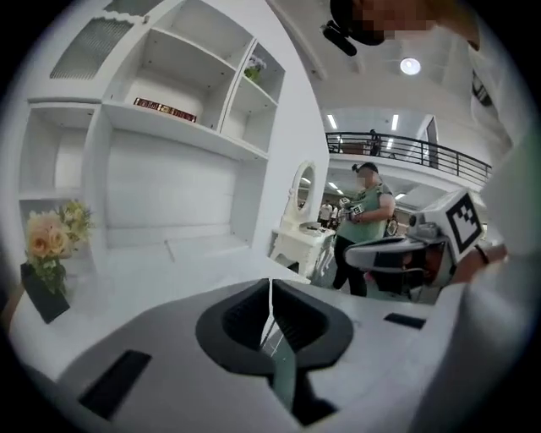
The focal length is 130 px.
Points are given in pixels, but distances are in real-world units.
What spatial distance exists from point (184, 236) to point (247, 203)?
1.321ft

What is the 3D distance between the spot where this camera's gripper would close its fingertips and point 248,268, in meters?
0.46

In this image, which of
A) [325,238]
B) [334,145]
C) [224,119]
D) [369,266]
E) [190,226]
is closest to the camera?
[369,266]

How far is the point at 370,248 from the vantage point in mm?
137

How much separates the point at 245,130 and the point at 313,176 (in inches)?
48.03

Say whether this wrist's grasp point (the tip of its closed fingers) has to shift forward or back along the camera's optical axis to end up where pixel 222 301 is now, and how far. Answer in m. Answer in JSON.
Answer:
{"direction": "back", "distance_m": 0.046}

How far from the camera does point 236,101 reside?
57.2 centimetres

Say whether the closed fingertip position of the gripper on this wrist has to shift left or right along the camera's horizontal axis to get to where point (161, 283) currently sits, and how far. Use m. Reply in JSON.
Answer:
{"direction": "left", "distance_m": 0.346}

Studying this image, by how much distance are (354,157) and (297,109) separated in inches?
128.90

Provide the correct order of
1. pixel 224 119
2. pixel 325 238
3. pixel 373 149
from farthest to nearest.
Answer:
1. pixel 373 149
2. pixel 325 238
3. pixel 224 119

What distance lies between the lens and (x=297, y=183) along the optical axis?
4.492 feet

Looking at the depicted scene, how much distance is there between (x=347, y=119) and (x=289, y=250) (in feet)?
17.63

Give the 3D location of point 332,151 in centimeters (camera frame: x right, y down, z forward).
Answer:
(219.3, -225.8, 388.4)

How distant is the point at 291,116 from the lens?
105.1cm

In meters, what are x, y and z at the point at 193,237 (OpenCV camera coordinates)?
(-0.437, 0.118, 0.665)

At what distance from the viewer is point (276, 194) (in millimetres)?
1198

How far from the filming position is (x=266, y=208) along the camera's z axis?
113.7 centimetres

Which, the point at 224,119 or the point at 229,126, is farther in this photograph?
the point at 229,126

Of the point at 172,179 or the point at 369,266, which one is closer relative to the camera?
the point at 369,266

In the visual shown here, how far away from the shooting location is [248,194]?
0.74 m

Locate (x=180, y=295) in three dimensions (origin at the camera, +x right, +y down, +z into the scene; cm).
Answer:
(-25.8, 23.0, 29.2)

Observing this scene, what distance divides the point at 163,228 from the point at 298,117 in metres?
1.54

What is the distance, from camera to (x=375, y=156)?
288.2 cm

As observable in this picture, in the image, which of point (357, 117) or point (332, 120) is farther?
point (332, 120)

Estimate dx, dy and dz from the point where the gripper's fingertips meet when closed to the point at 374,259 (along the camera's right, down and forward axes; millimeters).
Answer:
(121, -1, 17)

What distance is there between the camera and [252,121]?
69.3 cm

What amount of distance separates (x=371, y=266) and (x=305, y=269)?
3.482ft
